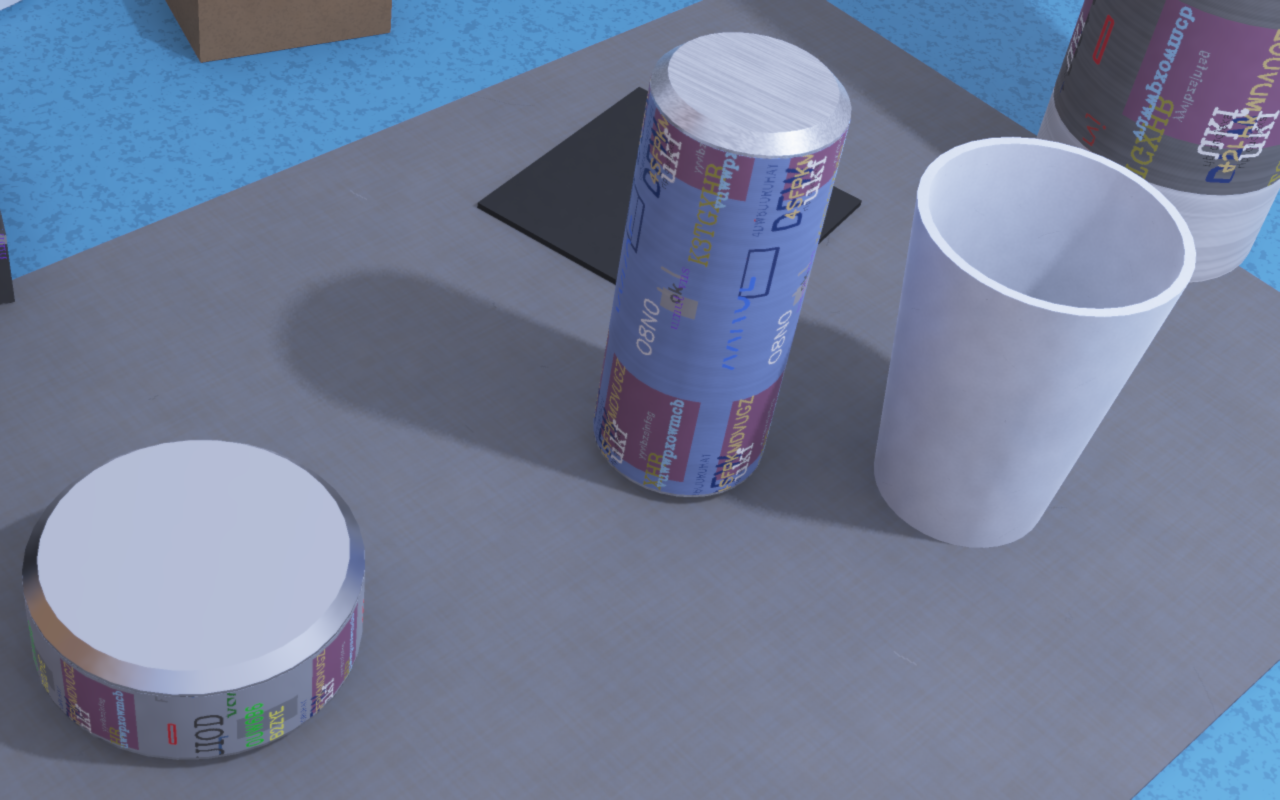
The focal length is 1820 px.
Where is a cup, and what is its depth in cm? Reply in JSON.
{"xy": [1005, 353], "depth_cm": 48.3}
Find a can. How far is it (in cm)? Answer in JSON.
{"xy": [194, 598], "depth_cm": 44.9}
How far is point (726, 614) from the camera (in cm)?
51.5
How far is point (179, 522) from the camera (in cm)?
46.6
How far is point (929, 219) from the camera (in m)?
0.488
